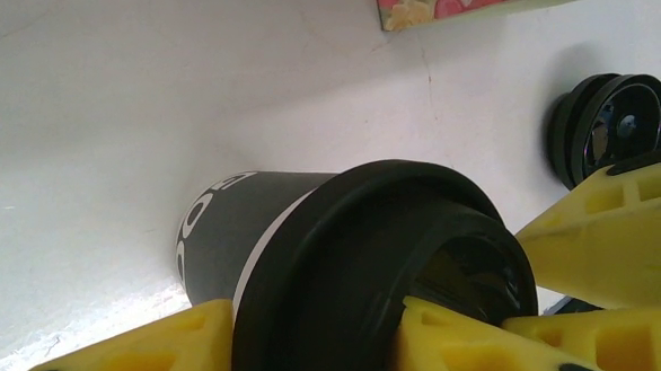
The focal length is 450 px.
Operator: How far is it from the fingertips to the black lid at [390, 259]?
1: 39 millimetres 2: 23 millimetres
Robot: 2
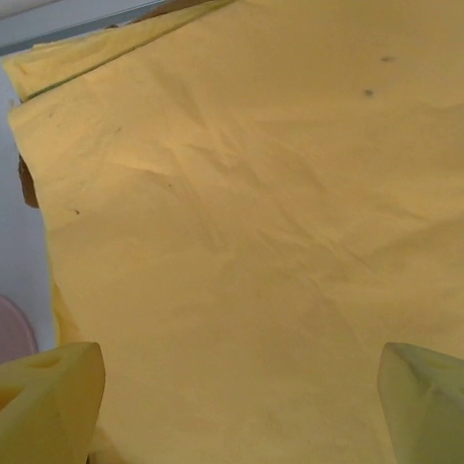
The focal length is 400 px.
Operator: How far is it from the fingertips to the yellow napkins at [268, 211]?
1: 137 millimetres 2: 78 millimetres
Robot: 2
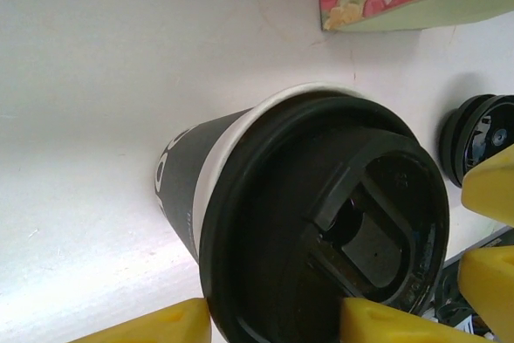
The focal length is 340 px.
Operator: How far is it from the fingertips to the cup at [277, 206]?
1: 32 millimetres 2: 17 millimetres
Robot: 1
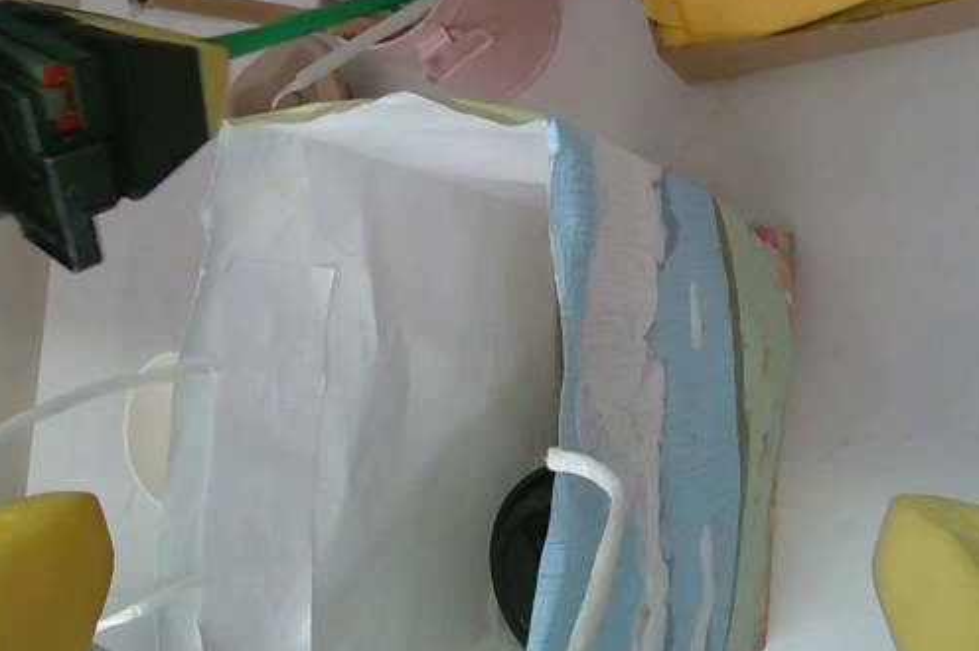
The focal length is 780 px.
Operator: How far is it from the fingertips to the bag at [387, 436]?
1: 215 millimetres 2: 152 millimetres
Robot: 1
